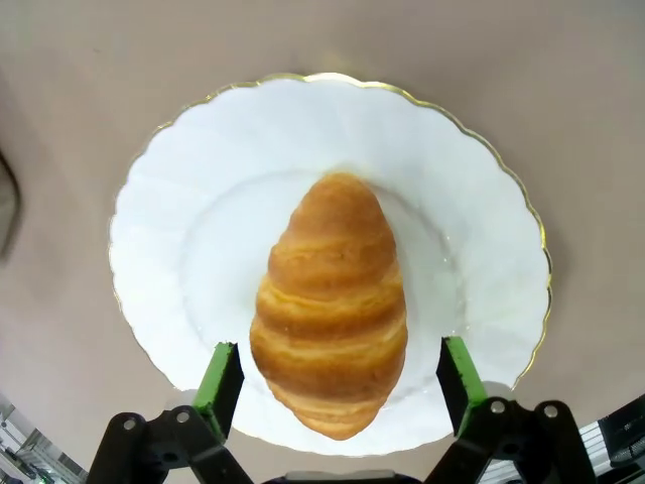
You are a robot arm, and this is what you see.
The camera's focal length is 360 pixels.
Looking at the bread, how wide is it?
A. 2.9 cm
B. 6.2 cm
B.
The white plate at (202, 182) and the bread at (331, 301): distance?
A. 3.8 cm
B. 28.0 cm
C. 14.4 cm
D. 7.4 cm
D.
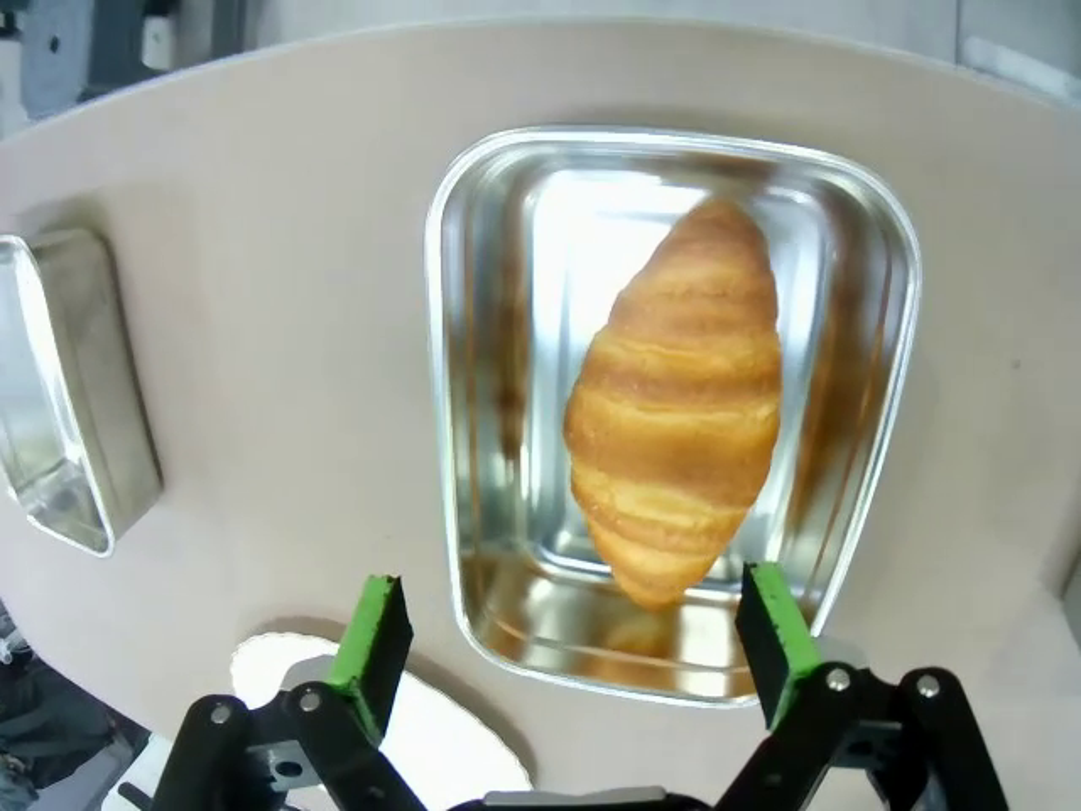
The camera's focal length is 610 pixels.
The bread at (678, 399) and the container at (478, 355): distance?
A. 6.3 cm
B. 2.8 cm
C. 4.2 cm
A.
